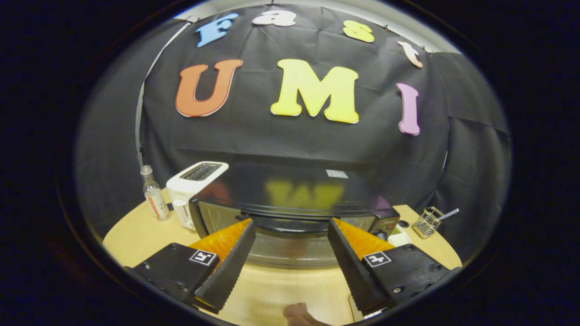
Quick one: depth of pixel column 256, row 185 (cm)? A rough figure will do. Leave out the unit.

26

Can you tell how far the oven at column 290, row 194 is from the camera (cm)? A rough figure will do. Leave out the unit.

23

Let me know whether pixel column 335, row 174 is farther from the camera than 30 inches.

No

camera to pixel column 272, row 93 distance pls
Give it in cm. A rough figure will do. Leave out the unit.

51

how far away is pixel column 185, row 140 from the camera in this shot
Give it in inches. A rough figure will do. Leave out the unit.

20

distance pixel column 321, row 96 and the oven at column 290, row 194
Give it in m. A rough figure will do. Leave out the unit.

0.47

